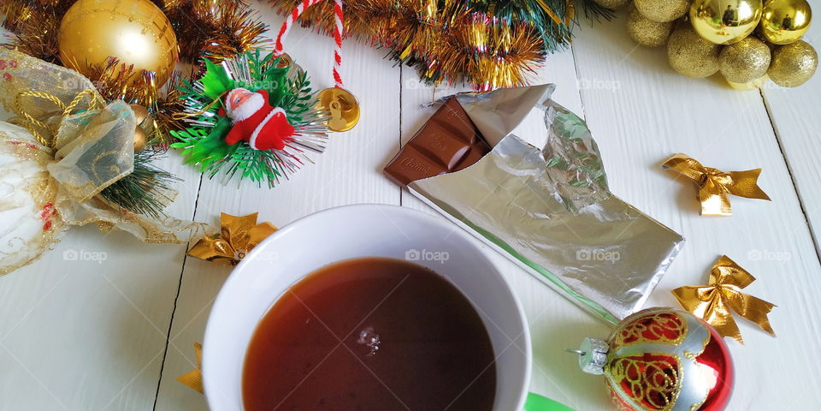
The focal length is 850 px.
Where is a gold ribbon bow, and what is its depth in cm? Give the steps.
Location: (717, 184)
Edges: (662, 165), (769, 199)
Size in pixels = √((769 − 662)² + (199 − 165)²) = 112 px
Physical size ≈ 6.5 cm
Distance = focal length × physical size ÷ size in pixels = 850 × 6.5 ÷ 112 = 49.3 cm
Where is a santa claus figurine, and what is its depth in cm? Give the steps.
Location: (256, 120)
Edges: (225, 98), (286, 142)
Size in pixels = √((286 − 225)² + (142 − 98)²) = 75 px
Physical size ≈ 4.2 cm
Distance = focal length × physical size ÷ size in pixels = 850 × 4.2 ÷ 75 = 47.6 cm
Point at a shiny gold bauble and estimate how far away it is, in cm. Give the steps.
Location: (692, 53)
Edges: (670, 35), (715, 73)
Size in pixels = √((715 − 670)² + (73 − 35)²) = 59 px
Physical size ≈ 3.6 cm
Distance = focal length × physical size ÷ size in pixels = 850 × 3.6 ÷ 59 = 51.9 cm
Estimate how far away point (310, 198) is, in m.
0.483
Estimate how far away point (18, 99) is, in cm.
45.3
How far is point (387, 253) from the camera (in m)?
0.403
